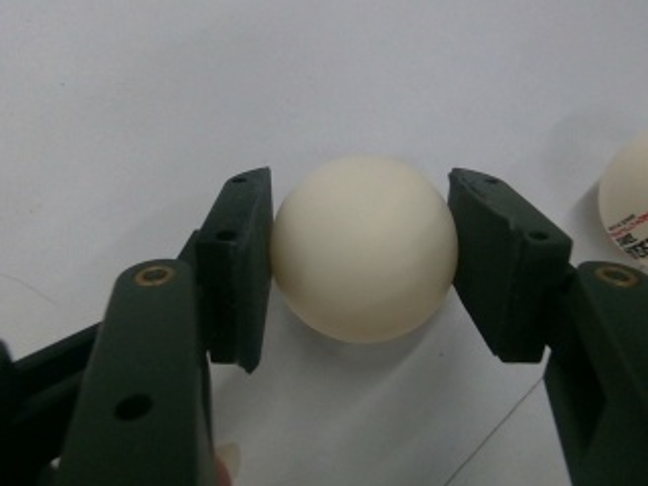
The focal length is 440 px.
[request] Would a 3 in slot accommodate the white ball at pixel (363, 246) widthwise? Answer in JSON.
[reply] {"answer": true}
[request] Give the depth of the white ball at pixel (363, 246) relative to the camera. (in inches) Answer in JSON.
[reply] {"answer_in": 3.2}
